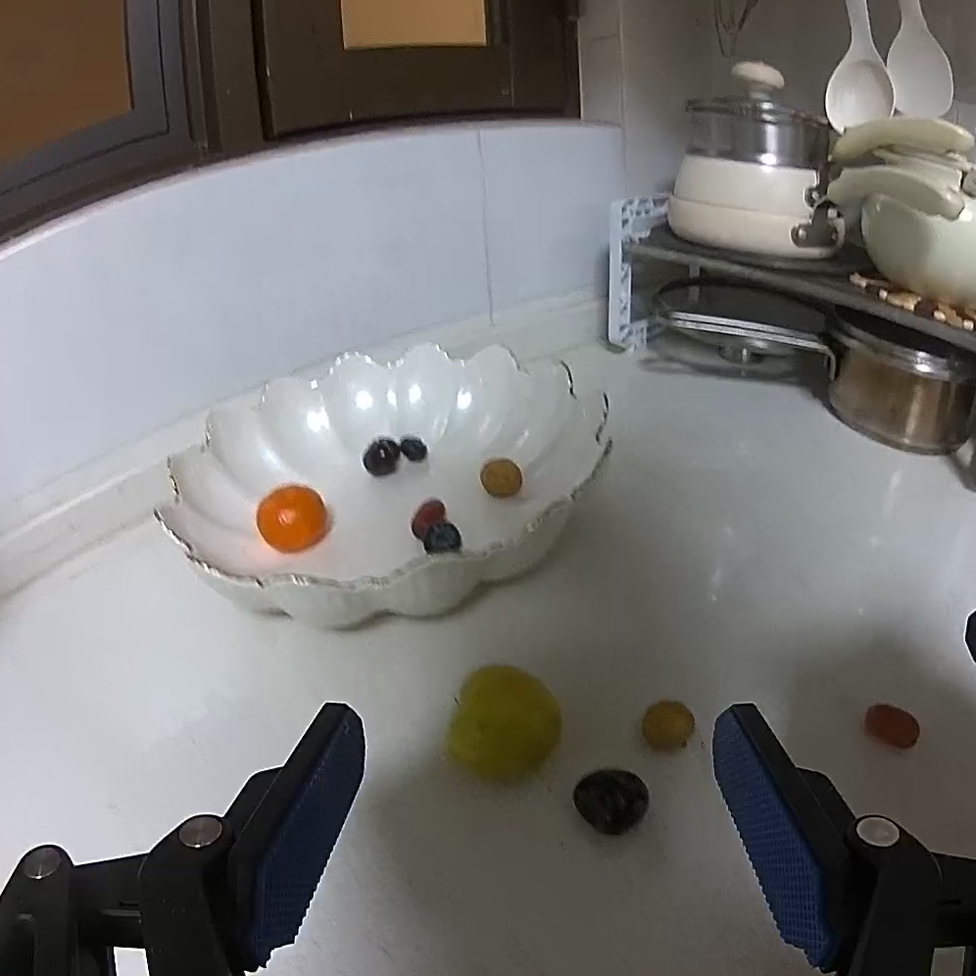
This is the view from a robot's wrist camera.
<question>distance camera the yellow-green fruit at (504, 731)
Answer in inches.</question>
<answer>8.7 in.</answer>
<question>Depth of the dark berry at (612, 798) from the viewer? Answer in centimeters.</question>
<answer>21.3 cm.</answer>
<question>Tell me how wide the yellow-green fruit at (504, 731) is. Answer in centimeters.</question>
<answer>4.2 cm.</answer>
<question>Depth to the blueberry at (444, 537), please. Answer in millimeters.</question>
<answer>340 mm.</answer>
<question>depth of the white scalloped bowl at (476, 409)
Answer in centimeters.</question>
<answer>44.0 cm.</answer>
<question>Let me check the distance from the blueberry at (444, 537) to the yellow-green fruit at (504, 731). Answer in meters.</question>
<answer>0.148 m.</answer>
